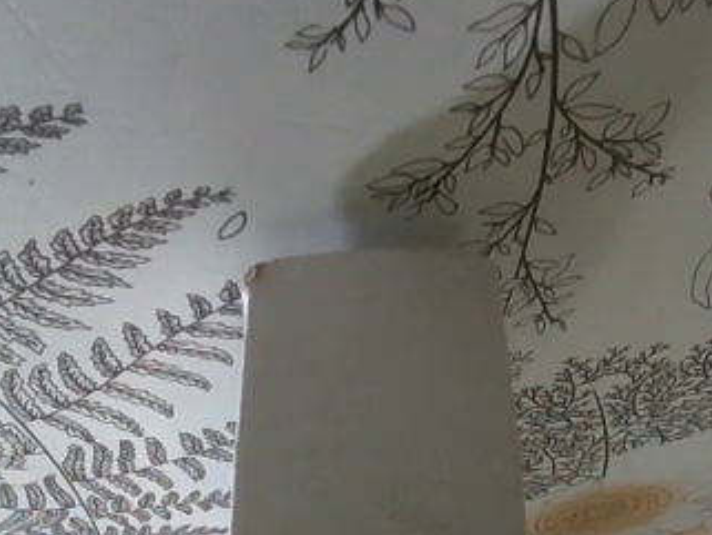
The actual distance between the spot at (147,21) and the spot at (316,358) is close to 1.4 in.
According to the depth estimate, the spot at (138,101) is 3.2 in from the camera.
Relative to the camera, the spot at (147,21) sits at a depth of 2.9 in.
